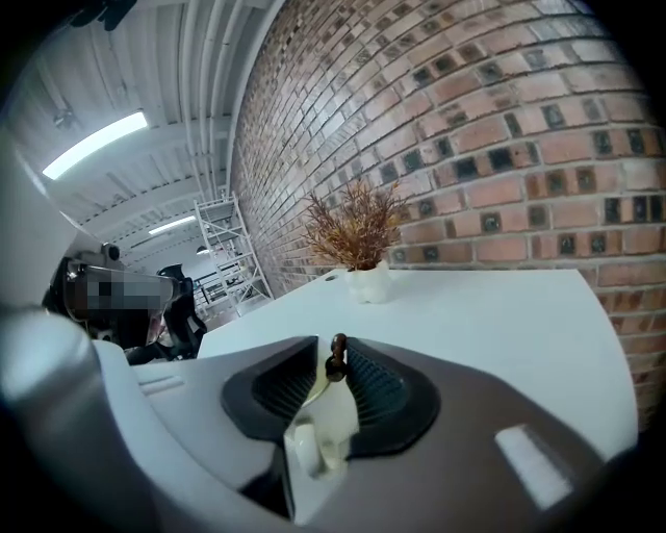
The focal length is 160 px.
**what depth is the spot at (424, 238) at
(Unit: cm) Roughly is fine. Number only.**
38

**Let me know the depth of the spot at (207, 257). (Unit: cm) Roughly is fine. Number only.**
410

**How far apart are the spot at (424, 238) and the spot at (431, 242) in real space, point to point (cm)? Roughly is fine. Number only.**
2

**Could you work out the distance between the spot at (363, 245) and the spot at (207, 257) (cm)? Roughly is fine. Number only.**
547

**From where the camera is, is the spot at (431, 242) the more distant one compared to the spot at (269, 282)? Answer yes or no.**
no

